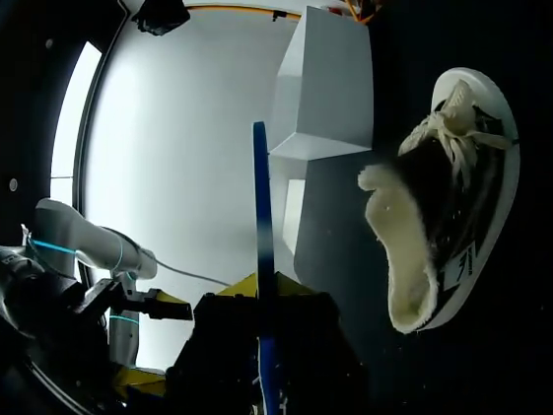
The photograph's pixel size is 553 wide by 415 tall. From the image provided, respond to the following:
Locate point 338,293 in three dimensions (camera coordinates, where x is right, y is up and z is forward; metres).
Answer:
(0.129, -0.178, 0.392)

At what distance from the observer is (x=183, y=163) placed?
1483mm

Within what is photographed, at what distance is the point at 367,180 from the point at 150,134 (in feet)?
5.791

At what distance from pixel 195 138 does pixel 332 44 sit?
1.409 metres

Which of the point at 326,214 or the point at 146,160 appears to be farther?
the point at 146,160

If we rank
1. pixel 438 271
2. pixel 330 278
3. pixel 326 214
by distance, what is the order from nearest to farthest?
pixel 438 271, pixel 330 278, pixel 326 214

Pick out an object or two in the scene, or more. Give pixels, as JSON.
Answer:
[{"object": "thin blue strip", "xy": [260, 223]}, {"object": "shoe", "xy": [453, 193]}]

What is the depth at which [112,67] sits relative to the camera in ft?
3.882

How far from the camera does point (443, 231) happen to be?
3.71 inches

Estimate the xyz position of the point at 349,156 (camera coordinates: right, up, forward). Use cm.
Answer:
(15.4, 10.7, 41.1)

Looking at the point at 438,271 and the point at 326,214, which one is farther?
the point at 326,214

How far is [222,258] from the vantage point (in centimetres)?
165.5

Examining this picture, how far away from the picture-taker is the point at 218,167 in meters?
1.531

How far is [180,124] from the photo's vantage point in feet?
4.673

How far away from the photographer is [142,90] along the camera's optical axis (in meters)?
1.305

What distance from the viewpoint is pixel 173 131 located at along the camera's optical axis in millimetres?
1426

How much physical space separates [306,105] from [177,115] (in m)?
1.497

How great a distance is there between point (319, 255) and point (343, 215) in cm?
15.0
